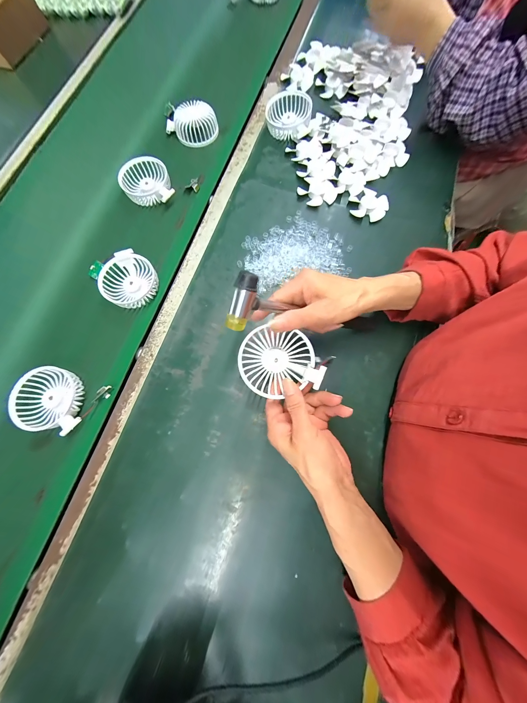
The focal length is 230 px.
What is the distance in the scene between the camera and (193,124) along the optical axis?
467mm

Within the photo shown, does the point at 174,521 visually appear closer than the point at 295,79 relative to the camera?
Yes

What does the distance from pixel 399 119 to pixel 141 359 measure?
2.212 ft

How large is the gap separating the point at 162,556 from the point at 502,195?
3.159 ft

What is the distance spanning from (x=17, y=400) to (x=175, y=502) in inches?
10.68

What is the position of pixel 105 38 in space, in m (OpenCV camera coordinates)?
(-0.394, -0.782, 0.581)

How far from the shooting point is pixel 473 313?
0.885 ft

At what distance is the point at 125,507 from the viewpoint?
317mm

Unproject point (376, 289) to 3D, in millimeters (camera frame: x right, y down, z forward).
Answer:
(129, -71, 265)

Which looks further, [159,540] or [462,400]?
[159,540]

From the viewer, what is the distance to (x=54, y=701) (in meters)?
0.272

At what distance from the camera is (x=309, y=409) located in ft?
0.957

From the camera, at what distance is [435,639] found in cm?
20.1

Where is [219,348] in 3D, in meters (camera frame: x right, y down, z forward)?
(-0.069, -0.005, 0.364)

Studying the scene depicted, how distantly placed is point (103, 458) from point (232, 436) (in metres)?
0.187

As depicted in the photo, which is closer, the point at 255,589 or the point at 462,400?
the point at 462,400

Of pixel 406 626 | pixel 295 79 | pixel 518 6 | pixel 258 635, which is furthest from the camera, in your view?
pixel 295 79

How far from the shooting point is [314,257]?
389 millimetres

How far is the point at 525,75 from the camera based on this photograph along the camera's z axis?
342 mm

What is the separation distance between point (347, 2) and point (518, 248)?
73.1 cm

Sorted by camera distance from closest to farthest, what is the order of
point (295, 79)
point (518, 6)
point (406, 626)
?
point (406, 626), point (518, 6), point (295, 79)

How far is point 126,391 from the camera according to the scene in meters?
0.356

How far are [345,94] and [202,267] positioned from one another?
1.651 feet
